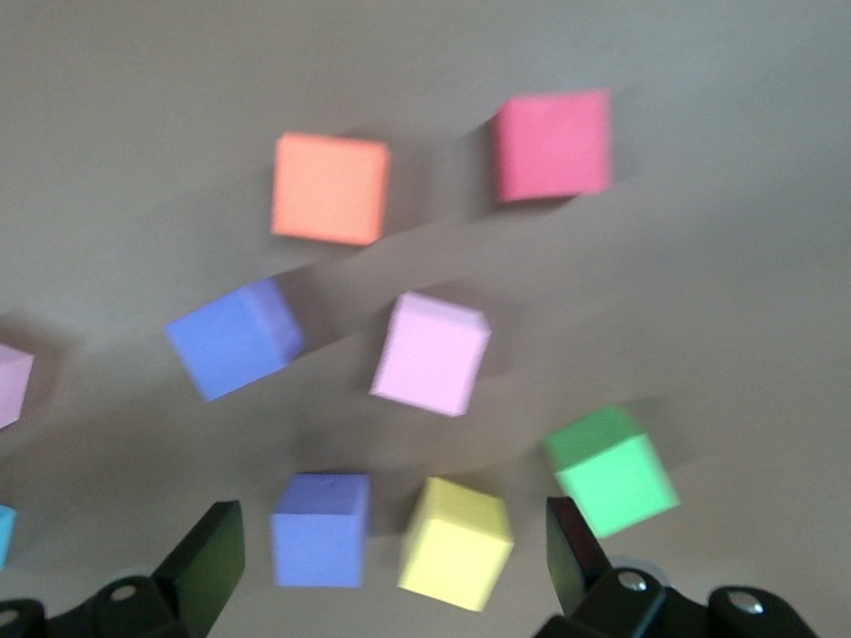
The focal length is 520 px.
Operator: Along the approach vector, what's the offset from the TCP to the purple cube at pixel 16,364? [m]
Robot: About 0.229 meters along the axis.
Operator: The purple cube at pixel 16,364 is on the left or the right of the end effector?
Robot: Hmm, left.
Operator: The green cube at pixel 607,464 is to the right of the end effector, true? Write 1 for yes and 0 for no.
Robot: 1
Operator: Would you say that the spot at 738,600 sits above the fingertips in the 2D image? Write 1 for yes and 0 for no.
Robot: 0.
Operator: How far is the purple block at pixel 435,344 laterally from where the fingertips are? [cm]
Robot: Something like 1.7 centimeters to the right.
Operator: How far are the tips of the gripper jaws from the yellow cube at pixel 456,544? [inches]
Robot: Around 9.1 inches to the yellow cube at pixel 456,544.
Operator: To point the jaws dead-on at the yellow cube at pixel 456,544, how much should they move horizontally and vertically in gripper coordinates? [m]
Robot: The sideways and vertical offset from the gripper's axis to the yellow cube at pixel 456,544 is 0.033 meters to the right and 0.124 meters down.
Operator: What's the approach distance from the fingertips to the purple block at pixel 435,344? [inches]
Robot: 6.9 inches in the pointing direction.
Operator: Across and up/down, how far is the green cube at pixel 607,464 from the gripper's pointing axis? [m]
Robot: To line the gripper up with the green cube at pixel 607,464 in its own frame, it should move 0.135 meters to the right and 0.061 meters down.
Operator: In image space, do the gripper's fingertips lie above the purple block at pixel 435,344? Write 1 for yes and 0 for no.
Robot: 0.
